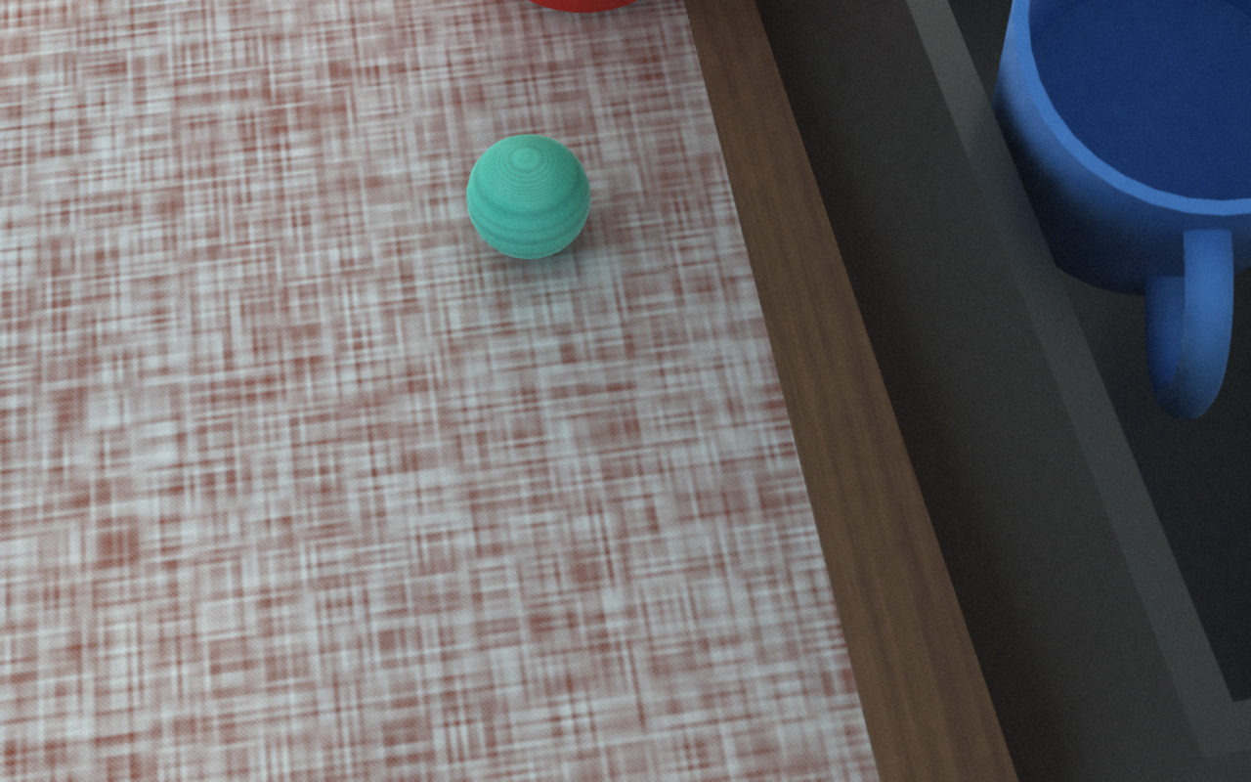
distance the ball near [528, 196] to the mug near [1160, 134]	16.6 cm.
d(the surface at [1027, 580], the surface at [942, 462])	6.0 cm.
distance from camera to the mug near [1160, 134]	52.0 cm.
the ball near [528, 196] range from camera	54.9 cm.
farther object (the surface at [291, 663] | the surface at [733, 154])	The surface at [733, 154].
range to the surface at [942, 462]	50.6 cm.
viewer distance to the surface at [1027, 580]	45.2 cm.
